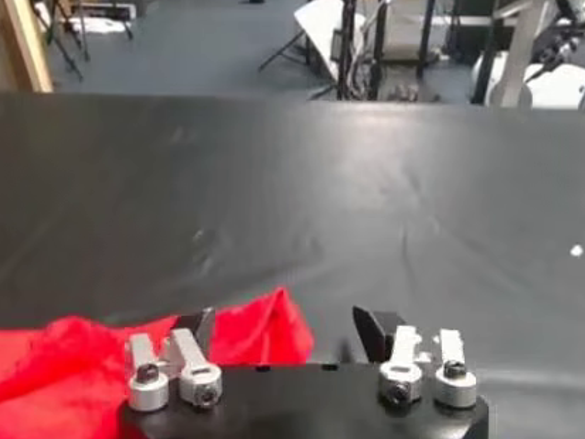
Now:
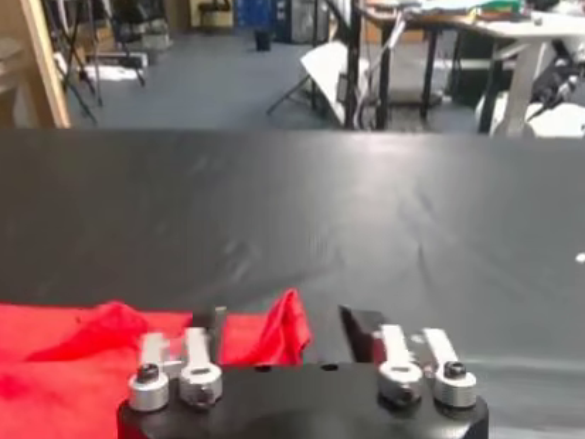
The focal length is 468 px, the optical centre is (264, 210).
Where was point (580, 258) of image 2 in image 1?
[574, 251]
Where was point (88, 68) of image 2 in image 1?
[73, 20]
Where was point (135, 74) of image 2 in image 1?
[123, 26]
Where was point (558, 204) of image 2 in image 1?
[554, 188]
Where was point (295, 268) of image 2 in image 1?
[270, 260]
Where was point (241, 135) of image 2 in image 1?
[221, 103]
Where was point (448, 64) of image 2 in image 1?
[447, 20]
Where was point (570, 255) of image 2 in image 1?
[564, 248]
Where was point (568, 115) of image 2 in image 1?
[567, 77]
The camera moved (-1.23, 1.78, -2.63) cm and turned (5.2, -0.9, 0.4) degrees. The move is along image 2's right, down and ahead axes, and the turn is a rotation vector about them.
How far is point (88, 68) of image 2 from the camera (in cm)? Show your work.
Match in image 1: (73, 20)
Lens distortion: small
Corrected for the turn = (73, 20) rotated by (-5.2, 0.9, -0.4) degrees = (86, 70)
Parallax in x = 86 - 88 = -2 px, too small to triangulate
Depth by eye: about 440.4 cm
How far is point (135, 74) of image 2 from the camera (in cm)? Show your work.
Match in image 1: (123, 26)
Lens distortion: small
Corrected for the turn = (123, 26) rotated by (-5.2, 0.9, -0.4) degrees = (134, 75)
Parallax in x = 134 - 135 = -1 px, too small to triangulate
Depth by eye: about 442.1 cm
